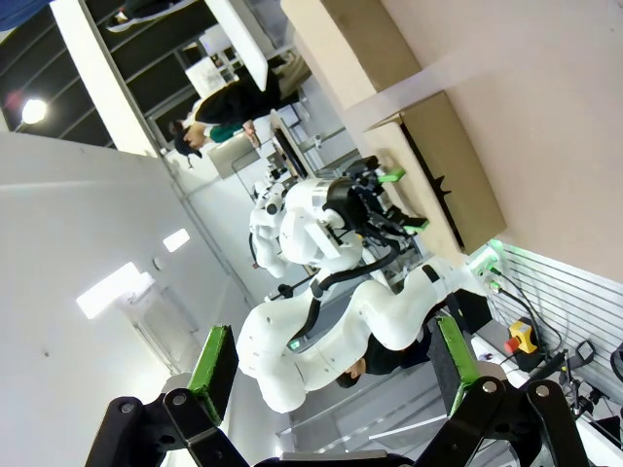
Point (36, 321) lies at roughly 1.60 meters from the camera.
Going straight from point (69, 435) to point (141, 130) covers 5.08 meters.
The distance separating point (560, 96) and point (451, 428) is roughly 0.34 meters.
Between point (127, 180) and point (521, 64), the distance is 4.45 meters.
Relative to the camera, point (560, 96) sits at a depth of 0.27 meters.
